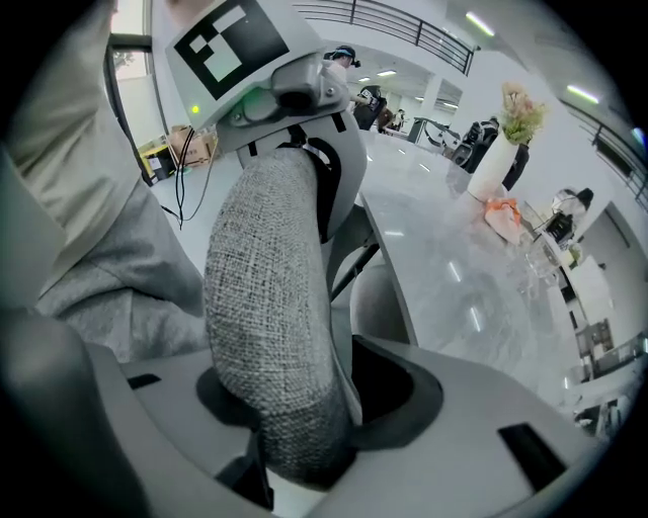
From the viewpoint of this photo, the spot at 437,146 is 247.5 centimetres away.
